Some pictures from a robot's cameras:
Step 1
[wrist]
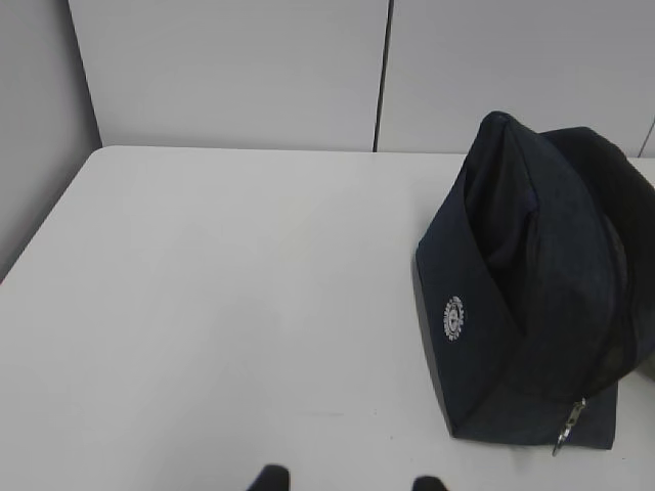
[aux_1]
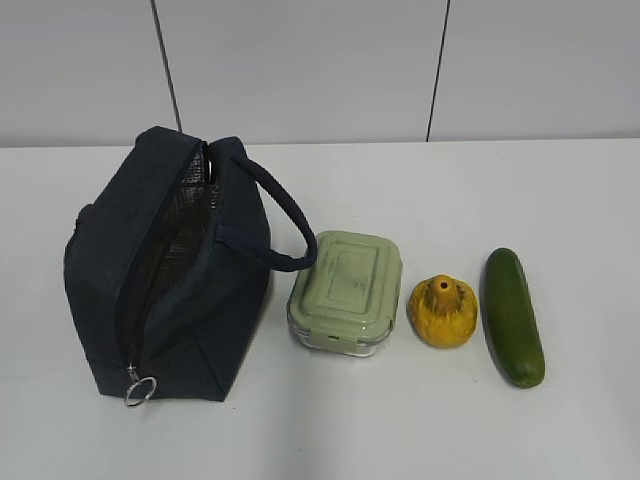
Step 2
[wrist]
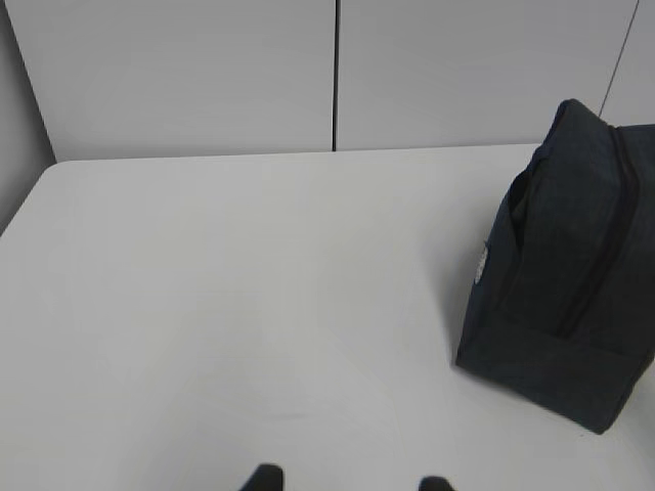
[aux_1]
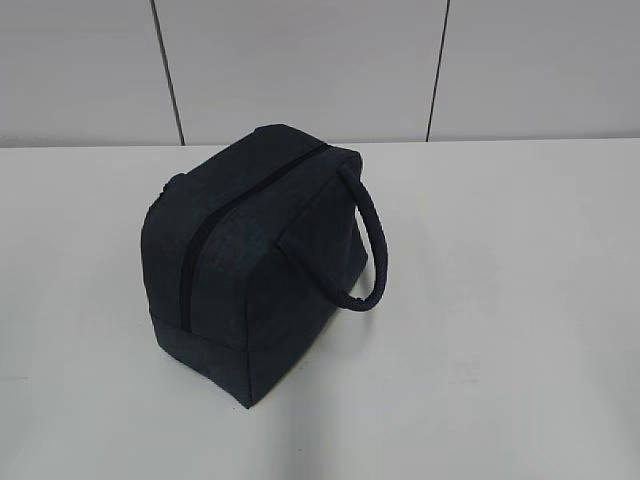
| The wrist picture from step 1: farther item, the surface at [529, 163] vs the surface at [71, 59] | surface at [71, 59] |
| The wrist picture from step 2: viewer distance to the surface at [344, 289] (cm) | 45.7 |
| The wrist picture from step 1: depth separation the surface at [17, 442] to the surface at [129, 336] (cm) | 6.9 |
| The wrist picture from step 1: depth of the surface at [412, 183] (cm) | 62.4 |
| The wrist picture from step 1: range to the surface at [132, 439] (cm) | 36.0 |
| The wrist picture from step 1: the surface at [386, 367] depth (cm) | 42.3 |
